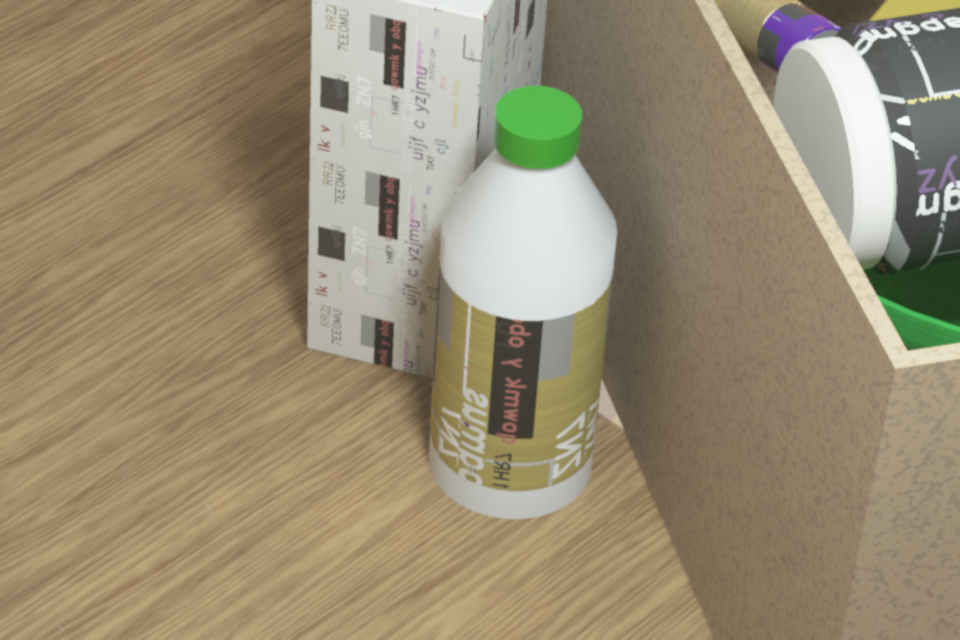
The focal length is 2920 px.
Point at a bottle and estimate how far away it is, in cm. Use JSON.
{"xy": [522, 316], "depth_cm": 103.3}
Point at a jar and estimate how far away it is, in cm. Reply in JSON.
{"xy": [882, 135], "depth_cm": 95.5}
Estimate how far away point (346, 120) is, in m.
1.083
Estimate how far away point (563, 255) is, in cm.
102.3
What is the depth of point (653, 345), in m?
1.083
